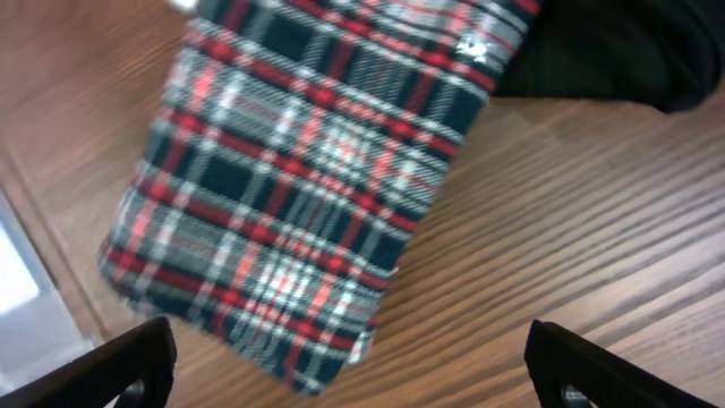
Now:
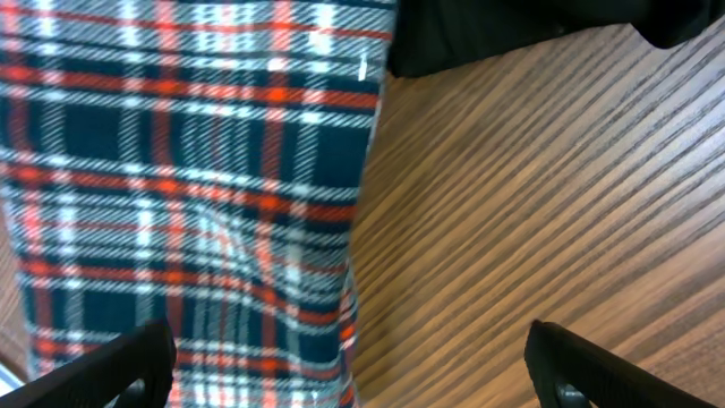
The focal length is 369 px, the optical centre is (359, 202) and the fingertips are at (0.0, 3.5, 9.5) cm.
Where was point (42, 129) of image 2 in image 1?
[251, 21]
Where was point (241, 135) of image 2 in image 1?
[401, 75]
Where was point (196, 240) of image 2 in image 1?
[323, 143]
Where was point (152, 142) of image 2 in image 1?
[331, 59]
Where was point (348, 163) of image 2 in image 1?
[467, 118]
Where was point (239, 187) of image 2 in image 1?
[381, 111]
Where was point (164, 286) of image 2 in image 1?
[280, 171]
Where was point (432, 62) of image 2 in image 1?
[516, 87]
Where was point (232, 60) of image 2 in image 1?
[411, 27]
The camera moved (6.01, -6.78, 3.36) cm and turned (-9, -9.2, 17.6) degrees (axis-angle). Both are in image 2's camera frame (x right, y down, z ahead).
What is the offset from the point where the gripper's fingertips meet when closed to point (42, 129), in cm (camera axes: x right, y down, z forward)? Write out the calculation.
In image 1: (251, 21)
Lens distortion: small
With the camera's turn undone = (251, 21) rotated by (9, 9.2, -17.6) degrees = (246, -10)
Disparity in x = 246 − 42 = 204 px
Pixels from centre = 246 − 359 = -113 px
Depth = (focal length × move right − pixels from centre × move ahead) ÷ disparity = (369 × 6.01 − (-113) × 3.36) ÷ 204 = (2217.69 − (-379.68)) ÷ 204 = 2597.37 ÷ 204 = 12.7 cm
Right of the camera ≈ -11.1 cm
Down from the camera ≈ -2.5 cm
From the fingertips = (right, down, depth) − fingertips = (-11.1, -2.5, 12.7) − (0.0, 3.5, 9.5) = (-11.1, -6.0, 3.2) cm
Between the fingers? no
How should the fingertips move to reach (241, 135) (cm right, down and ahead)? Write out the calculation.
In image 1: (401, 75)
Lens distortion: small
With the camera's turn undone = (401, 75) rotated by (9, 9.2, -17.6) degrees = (413, -15)
Disparity in x = 413 − 241 = 172 px
Pixels from centre = 413 − 359 = 54 px
Depth = (focal length × move right − pixels from centre × move ahead) ÷ disparity = (369 × 6.01 − 54 × 3.36) ÷ 172 = (2217.69 − 181.44) ÷ 172 = 2036.25 ÷ 172 = 11.8 cm
Right of the camera = (x − centre x) × depth ÷ focal length = (241 − 359) × 11.8 ÷ 369 = -3.8 cm
Down from the camera = (y − centre y) × depth ÷ focal length = (135 − 202) × 11.8 ÷ 369 = -2.1 cm
From the fingertips = (right, down, depth) − fingertips = (-3.8, -2.1, 11.8) − (0.0, 3.5, 9.5) = (-3.8, -5.6, 2.3) cm
Between the fingers? no
